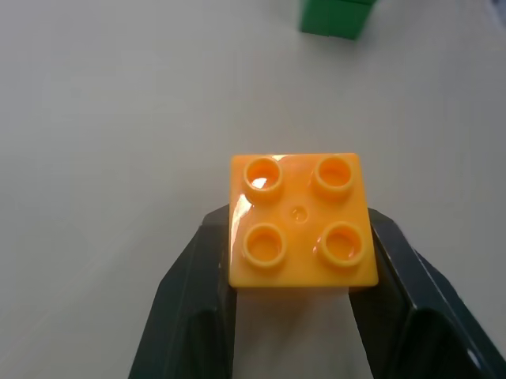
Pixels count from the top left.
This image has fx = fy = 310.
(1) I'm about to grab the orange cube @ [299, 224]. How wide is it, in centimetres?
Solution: 3.3 centimetres.
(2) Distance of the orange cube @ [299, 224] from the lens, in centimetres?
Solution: 7.3 centimetres.
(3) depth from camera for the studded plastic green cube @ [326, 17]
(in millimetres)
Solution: 147 millimetres.
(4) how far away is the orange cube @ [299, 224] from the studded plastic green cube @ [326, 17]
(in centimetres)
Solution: 11.9 centimetres.
